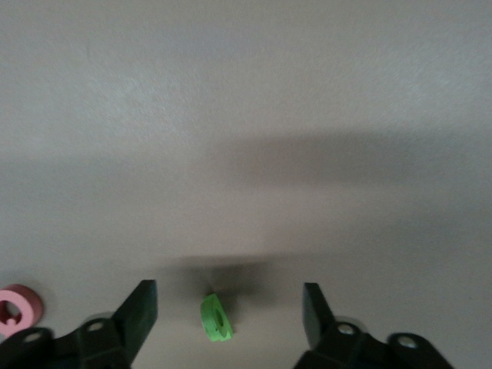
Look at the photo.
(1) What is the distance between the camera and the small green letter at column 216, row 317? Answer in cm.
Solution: about 18.5 cm
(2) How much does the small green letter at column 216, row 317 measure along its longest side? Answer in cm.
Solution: about 2.9 cm
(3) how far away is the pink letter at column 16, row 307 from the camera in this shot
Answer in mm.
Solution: about 198 mm
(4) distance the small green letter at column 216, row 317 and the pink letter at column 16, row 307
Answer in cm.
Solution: about 13.6 cm
